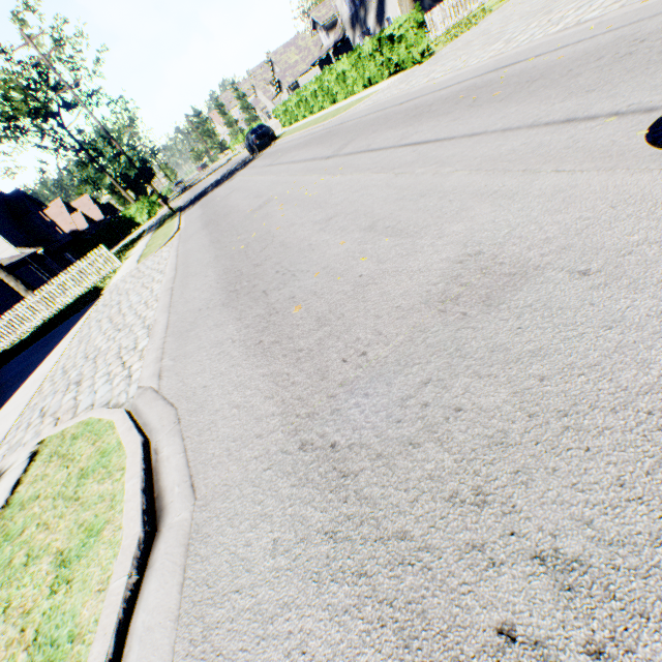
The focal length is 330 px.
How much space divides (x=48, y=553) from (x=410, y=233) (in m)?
4.26

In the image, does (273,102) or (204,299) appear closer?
(204,299)

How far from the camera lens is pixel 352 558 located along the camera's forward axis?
153 cm

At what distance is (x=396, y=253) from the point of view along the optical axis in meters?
3.39

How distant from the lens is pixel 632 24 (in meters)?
4.66

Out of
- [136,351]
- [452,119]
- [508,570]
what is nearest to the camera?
[508,570]

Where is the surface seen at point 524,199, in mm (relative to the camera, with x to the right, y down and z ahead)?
(1719, -1169, 2934)

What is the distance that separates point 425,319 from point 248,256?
14.7ft

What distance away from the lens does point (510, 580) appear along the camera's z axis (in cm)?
121

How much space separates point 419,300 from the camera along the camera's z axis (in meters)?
2.67

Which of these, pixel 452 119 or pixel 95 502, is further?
pixel 452 119

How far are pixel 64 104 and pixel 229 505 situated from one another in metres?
51.1

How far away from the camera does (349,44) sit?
34281 mm

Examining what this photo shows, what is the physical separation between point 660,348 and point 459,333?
95 cm

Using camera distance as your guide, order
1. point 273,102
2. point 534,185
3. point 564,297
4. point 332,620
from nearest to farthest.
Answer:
point 332,620, point 564,297, point 534,185, point 273,102

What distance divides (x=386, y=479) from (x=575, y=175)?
2.96m

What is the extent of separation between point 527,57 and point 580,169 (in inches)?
207

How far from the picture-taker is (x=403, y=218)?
3896 millimetres

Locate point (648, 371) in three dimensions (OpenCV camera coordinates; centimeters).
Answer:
(141, 18, 147)

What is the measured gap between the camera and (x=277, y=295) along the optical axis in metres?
4.15

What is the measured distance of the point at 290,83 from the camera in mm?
45781

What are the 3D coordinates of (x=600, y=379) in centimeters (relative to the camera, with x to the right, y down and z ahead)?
(126, 22, 155)

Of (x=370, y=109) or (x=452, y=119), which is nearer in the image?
(x=452, y=119)
